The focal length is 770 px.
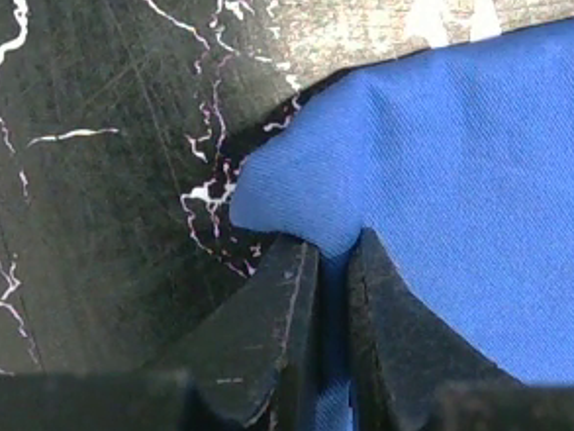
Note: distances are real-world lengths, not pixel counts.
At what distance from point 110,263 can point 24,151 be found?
0.085 feet

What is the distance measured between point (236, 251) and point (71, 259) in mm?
31

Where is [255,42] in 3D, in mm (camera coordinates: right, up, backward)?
(-6, 32, -142)

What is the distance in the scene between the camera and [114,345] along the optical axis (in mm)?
153

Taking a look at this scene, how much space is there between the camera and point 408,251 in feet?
0.490

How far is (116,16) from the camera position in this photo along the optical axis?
138mm

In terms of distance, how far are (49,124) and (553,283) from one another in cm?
10.3

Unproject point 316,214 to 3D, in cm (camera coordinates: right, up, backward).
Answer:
(0.5, 0.0, -13.6)

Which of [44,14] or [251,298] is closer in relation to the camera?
[251,298]

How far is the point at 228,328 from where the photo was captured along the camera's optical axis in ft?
0.306

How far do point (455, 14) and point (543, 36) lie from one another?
18mm

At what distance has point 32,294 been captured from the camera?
0.149 meters

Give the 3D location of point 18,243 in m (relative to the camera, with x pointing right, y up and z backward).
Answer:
(-0.049, -0.005, -0.147)

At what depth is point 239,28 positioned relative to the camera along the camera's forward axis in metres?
0.141

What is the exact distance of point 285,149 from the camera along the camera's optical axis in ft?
0.446

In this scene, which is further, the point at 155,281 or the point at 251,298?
the point at 155,281

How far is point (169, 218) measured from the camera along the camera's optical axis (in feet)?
0.487

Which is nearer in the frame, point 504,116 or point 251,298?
point 251,298

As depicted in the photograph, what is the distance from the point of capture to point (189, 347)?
88mm

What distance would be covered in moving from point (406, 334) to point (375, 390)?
0.019 meters

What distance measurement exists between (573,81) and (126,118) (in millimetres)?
85
